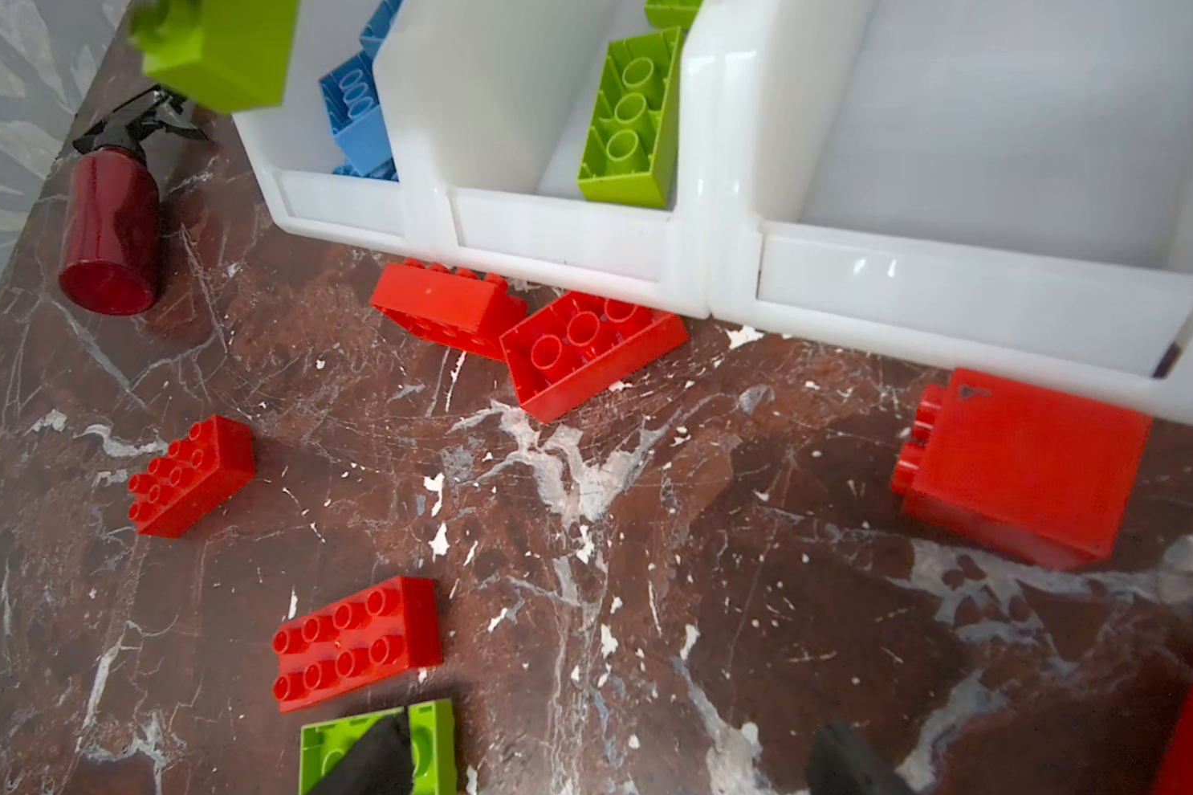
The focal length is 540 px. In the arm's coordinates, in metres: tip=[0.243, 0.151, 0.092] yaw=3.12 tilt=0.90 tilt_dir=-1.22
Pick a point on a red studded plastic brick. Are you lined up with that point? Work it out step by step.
Red studded plastic brick: pixel (373, 635)
Where the gripper would land if lowered straight down: (710, 699)
Error right in the picture ≈ -0.119 m
Error up in the picture ≈ 0.019 m
Picture right, in the arm's axes = (cos(yaw), sin(yaw)) = (cos(3.12), sin(3.12)) = (-1.000, 0.022)
Picture up, in the arm's axes = (-sin(yaw), cos(yaw)) = (-0.022, -1.000)
Move = error right * picture right + error up * picture up = -0.119 * (-1.000, 0.022) + 0.019 * (-0.022, -1.000) = (0.119, -0.022) m
Goal = tip + move = (0.243, 0.151) + (0.119, -0.022) = (0.362, 0.129) m
Distance to move = sqrt(0.119^2 + (-0.022)^2) = 0.121 m
Lined up (within 0.02 m)? 0.121 >= 0.02, so no
